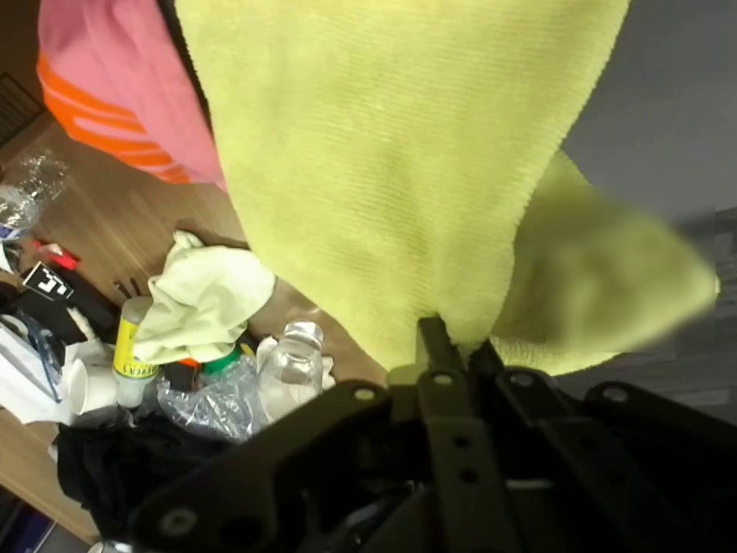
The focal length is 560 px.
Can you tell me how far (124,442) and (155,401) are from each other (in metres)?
0.097

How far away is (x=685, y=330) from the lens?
1.772 meters

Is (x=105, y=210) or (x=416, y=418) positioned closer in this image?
(x=416, y=418)

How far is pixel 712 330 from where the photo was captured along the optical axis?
5.745ft

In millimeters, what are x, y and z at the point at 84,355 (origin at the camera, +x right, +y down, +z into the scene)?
(-472, 132, 920)

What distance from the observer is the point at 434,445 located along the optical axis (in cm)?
9.7

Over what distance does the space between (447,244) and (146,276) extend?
759 millimetres

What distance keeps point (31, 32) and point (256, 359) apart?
1.824ft

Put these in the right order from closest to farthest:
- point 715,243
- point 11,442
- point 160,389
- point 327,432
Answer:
point 327,432 < point 160,389 < point 11,442 < point 715,243

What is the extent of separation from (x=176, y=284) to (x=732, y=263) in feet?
4.890

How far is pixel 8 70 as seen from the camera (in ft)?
1.412

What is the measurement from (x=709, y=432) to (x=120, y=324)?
850 mm

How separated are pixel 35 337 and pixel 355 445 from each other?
100.1 centimetres

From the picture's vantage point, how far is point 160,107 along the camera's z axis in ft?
0.787

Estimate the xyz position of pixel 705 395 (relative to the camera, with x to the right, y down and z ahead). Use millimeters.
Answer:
(1144, 403, 1955)

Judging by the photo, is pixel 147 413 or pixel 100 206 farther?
pixel 147 413

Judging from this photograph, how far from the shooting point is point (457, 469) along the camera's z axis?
0.090 meters

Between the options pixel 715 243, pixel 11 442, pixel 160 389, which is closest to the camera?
pixel 160 389

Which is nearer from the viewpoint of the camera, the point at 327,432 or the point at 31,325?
the point at 327,432

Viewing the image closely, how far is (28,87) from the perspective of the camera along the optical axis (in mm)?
441

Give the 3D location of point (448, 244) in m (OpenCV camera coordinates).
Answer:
(0.023, -0.009, 0.162)

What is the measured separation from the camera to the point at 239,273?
78.1cm

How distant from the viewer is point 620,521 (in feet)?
0.256
